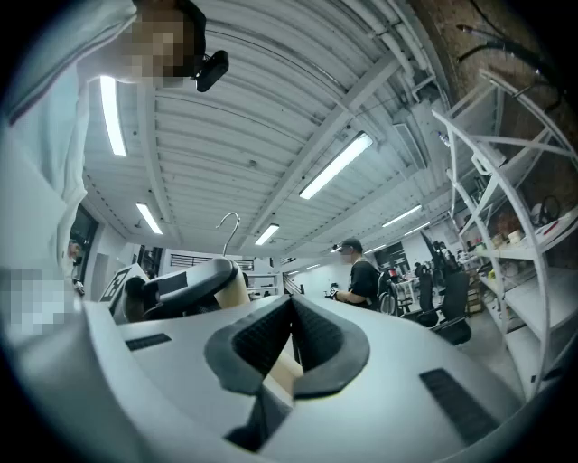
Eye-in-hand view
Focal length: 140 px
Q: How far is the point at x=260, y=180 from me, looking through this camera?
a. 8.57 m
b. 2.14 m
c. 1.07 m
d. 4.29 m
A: b. 2.14 m
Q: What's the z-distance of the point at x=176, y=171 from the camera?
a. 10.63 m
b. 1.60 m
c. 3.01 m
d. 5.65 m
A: b. 1.60 m
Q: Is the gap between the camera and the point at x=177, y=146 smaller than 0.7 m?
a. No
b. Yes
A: a. No
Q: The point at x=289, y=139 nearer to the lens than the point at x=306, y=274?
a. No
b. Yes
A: b. Yes
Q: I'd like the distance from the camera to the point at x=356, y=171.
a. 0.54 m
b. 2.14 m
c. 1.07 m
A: b. 2.14 m
